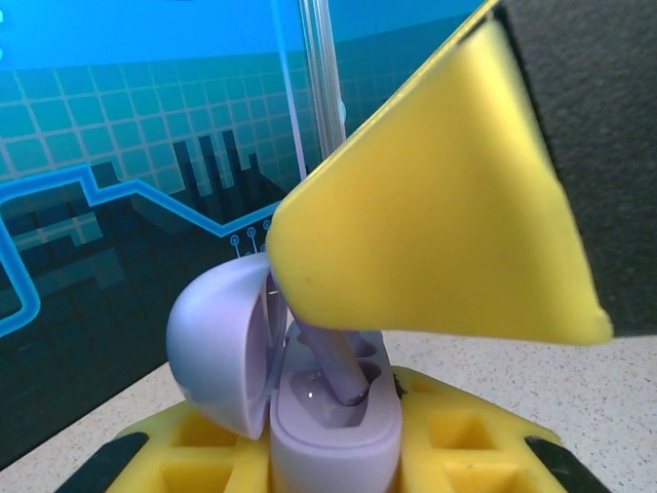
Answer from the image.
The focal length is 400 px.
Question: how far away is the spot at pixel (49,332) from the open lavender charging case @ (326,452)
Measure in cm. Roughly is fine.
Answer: 53cm.

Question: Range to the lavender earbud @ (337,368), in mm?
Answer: 67mm.

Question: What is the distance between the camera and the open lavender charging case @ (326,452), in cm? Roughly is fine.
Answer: 6cm.

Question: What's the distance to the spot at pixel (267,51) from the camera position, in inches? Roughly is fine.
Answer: 26in.

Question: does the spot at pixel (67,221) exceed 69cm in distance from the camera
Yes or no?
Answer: No.

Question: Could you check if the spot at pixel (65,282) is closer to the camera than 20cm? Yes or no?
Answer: No.

